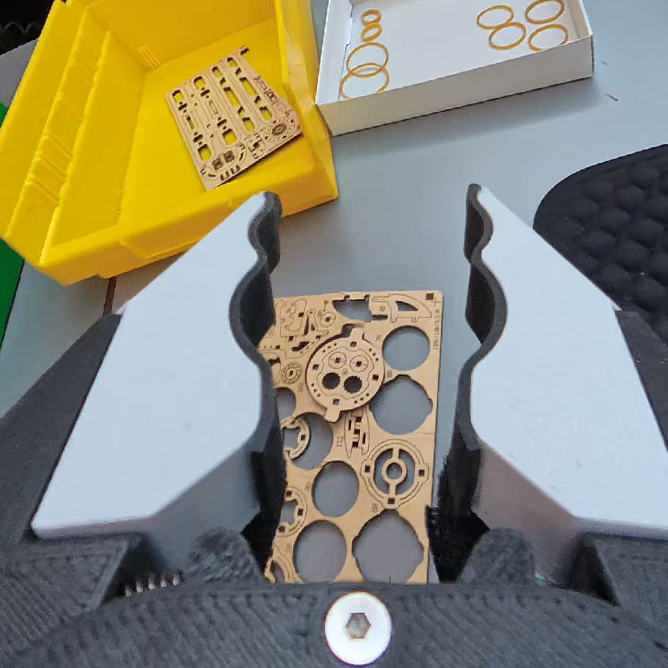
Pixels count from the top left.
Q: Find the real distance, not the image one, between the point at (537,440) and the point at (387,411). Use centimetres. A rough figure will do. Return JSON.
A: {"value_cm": 22}
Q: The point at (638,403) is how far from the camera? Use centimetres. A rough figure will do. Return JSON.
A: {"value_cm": 8}
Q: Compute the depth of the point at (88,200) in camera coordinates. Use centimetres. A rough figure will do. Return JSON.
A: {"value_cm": 42}
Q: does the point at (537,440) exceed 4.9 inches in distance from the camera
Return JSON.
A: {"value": false}
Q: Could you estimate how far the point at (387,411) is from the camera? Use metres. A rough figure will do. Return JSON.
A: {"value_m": 0.29}
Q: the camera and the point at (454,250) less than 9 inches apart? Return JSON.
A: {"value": false}
